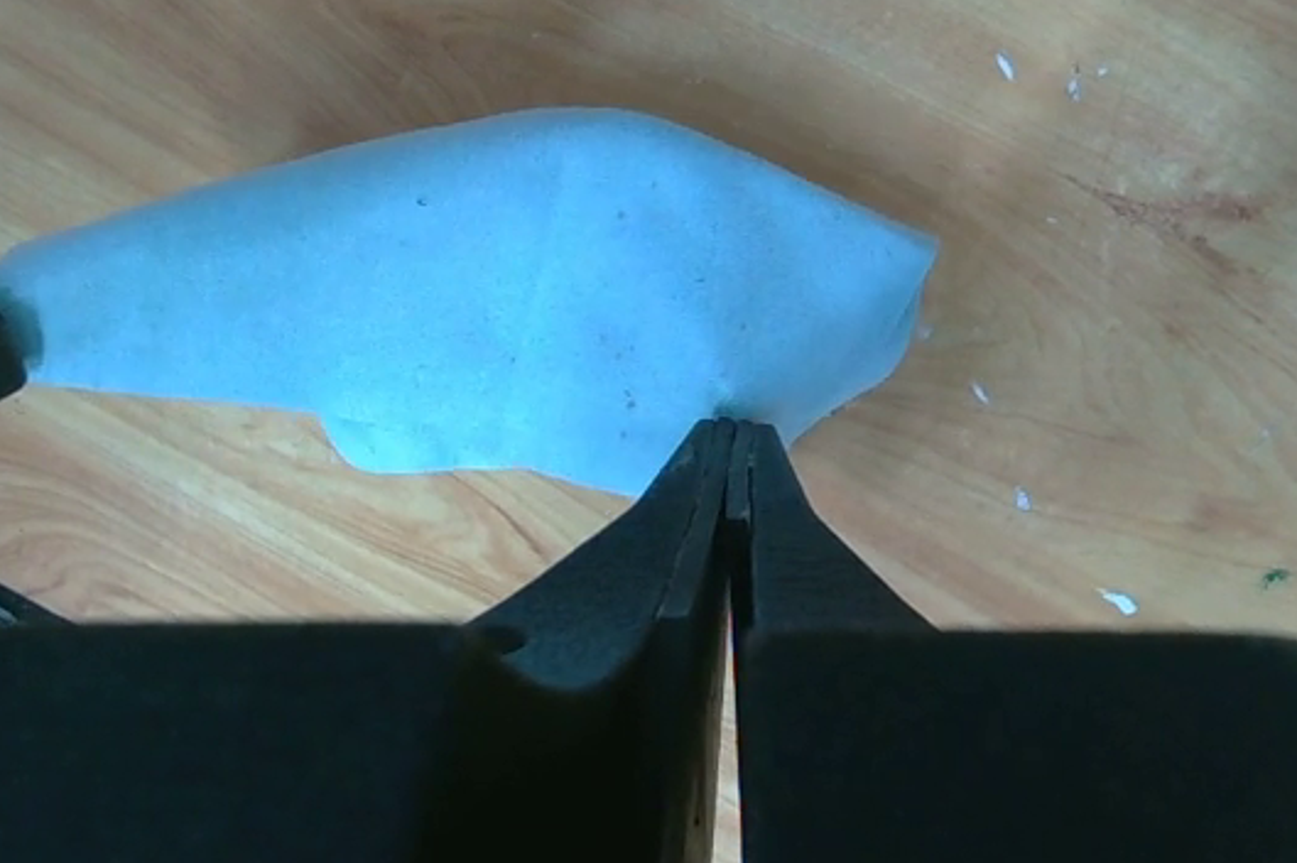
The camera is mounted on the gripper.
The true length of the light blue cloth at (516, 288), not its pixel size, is 12.2 centimeters.
